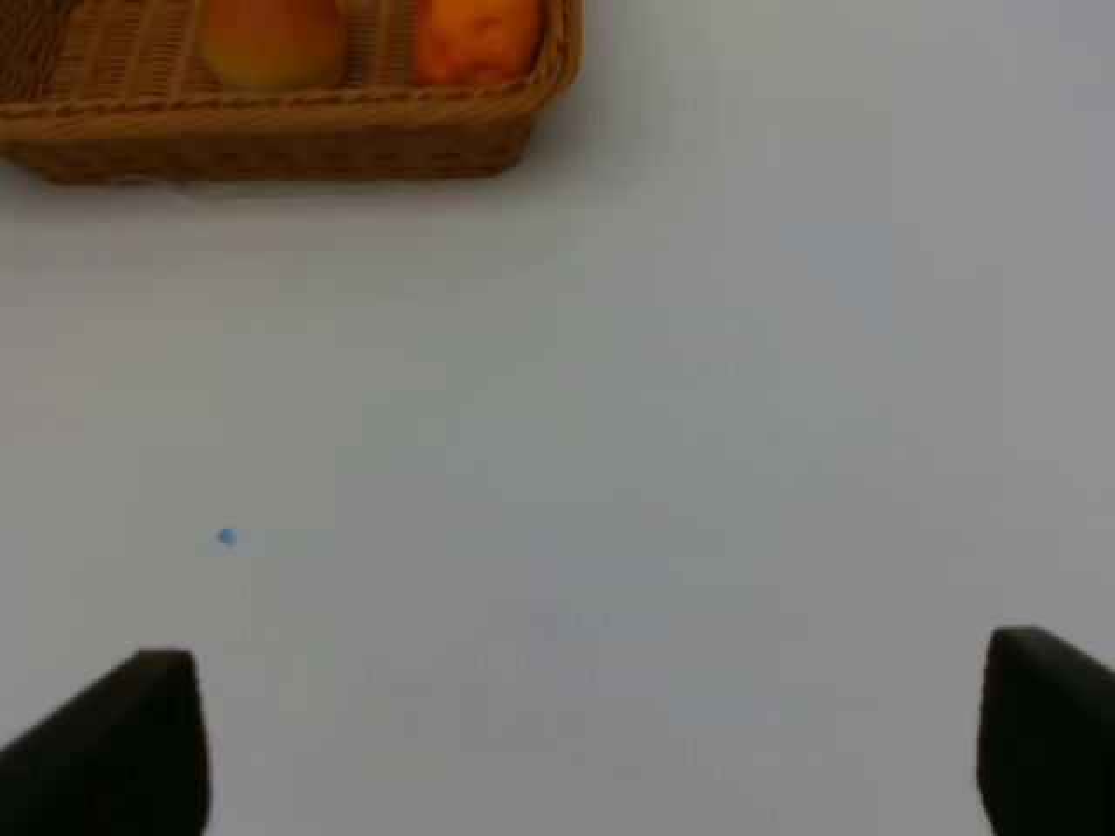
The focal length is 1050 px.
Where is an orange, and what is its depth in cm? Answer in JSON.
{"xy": [473, 35], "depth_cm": 44.3}
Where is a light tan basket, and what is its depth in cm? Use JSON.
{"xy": [260, 147], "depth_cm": 45.6}
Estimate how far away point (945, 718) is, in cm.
35.7
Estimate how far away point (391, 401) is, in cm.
43.3
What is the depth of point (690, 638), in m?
0.38
